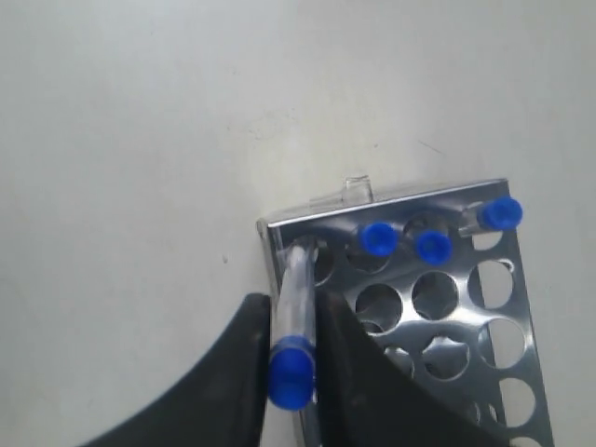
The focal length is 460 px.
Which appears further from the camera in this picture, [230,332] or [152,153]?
[152,153]

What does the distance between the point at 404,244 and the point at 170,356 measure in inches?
6.03

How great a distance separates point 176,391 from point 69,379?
0.732ft

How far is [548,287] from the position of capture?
30.3cm

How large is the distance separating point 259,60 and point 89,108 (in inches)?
3.99

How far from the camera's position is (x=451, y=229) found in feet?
0.663

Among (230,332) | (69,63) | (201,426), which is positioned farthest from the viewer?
(69,63)

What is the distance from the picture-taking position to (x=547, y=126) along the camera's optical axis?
0.305 m

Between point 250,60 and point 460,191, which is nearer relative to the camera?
point 460,191

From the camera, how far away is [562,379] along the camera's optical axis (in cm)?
30.3

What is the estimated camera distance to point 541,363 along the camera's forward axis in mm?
301

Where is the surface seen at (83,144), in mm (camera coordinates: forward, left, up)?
(262, 121, 34)

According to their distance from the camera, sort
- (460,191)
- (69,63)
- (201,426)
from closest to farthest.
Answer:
(201,426) → (460,191) → (69,63)

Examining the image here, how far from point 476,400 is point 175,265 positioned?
17.0 centimetres

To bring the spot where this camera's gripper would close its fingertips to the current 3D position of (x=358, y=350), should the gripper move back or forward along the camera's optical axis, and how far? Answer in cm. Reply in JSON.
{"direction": "back", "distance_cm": 3.2}

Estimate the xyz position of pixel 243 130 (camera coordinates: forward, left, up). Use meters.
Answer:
(0.275, 0.032, 0.044)

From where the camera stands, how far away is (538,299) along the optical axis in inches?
11.90

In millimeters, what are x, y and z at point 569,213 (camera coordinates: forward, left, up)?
(306, -180, -6)

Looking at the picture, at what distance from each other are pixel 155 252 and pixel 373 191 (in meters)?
0.136

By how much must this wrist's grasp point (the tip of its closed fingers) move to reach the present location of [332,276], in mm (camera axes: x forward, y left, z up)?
(75, -16, 1)

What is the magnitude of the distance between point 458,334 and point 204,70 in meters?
0.198

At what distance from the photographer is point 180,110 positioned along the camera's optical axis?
27.0 cm

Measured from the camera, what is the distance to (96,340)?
26.0 centimetres

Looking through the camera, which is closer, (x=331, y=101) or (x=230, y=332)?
(x=230, y=332)

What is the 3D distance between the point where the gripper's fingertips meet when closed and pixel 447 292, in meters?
0.108

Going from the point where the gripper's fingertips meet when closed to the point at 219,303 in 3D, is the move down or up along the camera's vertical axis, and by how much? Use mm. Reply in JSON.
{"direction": "down", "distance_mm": 26}

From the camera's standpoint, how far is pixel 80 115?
262 mm
